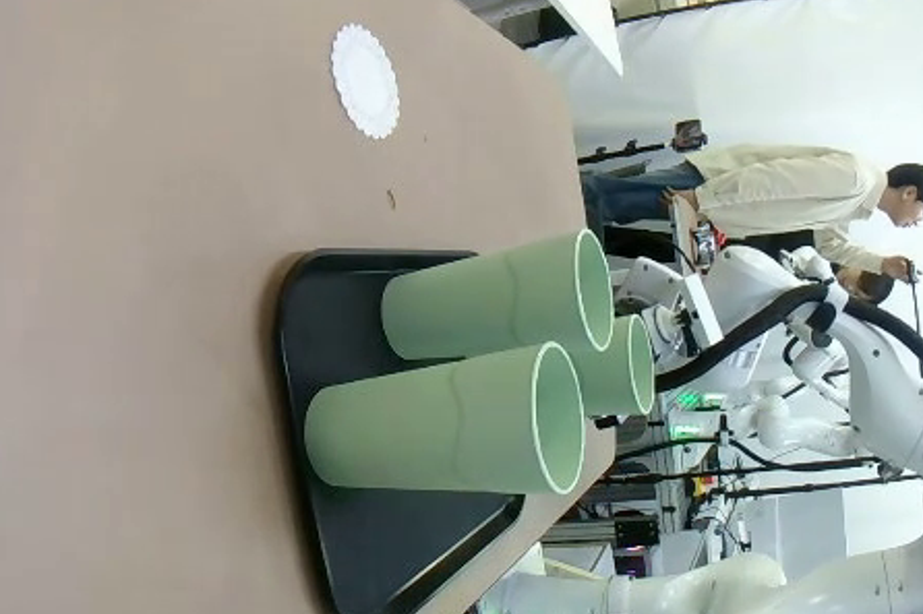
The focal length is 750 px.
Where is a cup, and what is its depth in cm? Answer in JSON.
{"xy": [537, 292], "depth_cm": 47.9}
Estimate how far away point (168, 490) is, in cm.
34.1
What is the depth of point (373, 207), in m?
0.567
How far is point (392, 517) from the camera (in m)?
0.555
